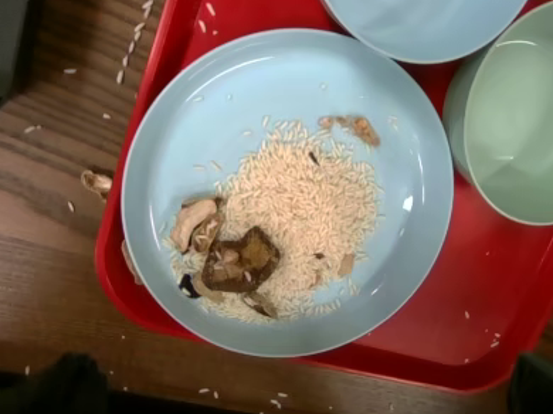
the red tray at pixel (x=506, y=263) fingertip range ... 26.6 centimetres
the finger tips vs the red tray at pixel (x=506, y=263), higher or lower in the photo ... lower
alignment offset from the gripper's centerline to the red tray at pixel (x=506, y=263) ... right: 14.0 centimetres; down: 10.1 centimetres
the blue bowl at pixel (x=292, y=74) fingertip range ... 18.9 centimetres
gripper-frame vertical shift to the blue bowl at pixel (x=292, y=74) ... up: 2.9 centimetres
